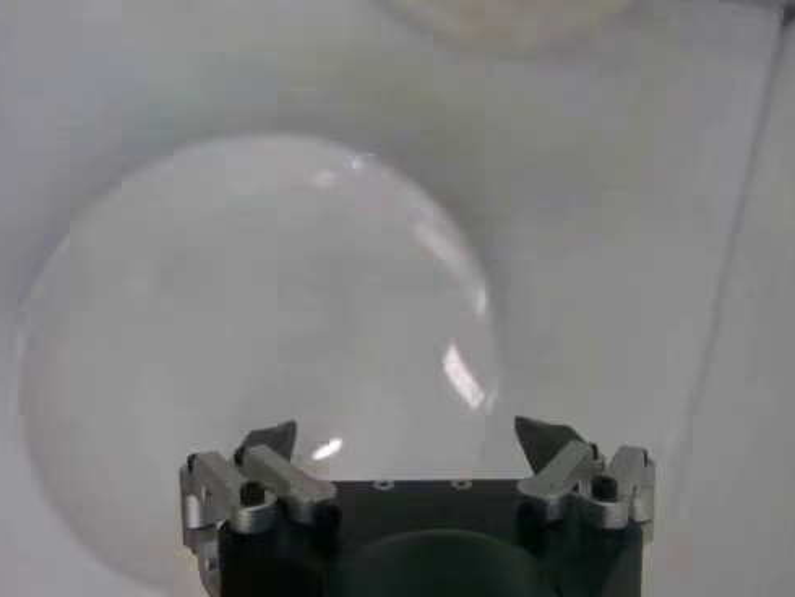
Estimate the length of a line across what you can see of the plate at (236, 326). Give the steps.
Real span ≈ 30.3 cm
Edge pixels: (23, 413), (475, 262)
Apparent span = √((475 − 23)² + (413 − 262)²) = 477 px
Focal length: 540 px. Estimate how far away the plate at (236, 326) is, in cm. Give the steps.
Distance = focal length × real span / apparent span = 540 × 30.3 / 477 = 34.3 cm
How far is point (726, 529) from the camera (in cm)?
45.1
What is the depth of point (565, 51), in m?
0.41
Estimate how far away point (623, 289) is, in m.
0.45
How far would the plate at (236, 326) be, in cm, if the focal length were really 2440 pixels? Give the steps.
Distance = focal length × real span / apparent span = 2440 × 30.3 / 477 = 155.0 cm
